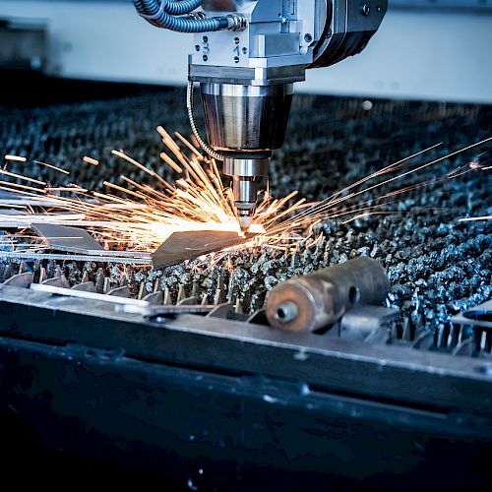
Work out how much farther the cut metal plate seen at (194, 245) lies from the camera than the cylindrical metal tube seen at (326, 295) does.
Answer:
Around 0.27 m.
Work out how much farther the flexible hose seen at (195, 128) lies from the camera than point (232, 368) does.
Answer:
Around 0.23 m.
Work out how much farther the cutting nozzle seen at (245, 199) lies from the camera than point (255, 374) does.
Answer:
Around 0.24 m.
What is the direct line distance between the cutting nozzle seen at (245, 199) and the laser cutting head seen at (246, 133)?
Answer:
Around 0.09 m.
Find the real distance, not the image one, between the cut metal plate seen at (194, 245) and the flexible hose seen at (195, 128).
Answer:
Around 0.13 m.
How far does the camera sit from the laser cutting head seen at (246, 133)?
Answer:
Around 1.45 m.
